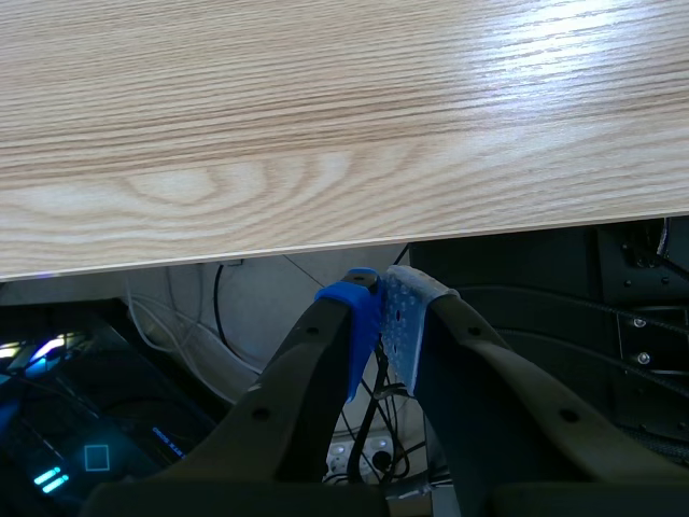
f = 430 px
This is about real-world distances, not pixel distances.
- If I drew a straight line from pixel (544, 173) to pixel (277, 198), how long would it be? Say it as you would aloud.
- four inches
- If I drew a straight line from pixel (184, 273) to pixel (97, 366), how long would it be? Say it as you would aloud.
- ten inches
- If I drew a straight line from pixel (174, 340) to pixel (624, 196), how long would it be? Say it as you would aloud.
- thirty-seven inches
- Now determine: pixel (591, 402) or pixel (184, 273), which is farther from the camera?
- pixel (184, 273)
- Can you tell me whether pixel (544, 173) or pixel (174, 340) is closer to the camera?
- pixel (544, 173)
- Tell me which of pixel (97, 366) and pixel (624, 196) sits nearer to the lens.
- pixel (624, 196)
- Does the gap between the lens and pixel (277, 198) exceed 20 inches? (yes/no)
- no
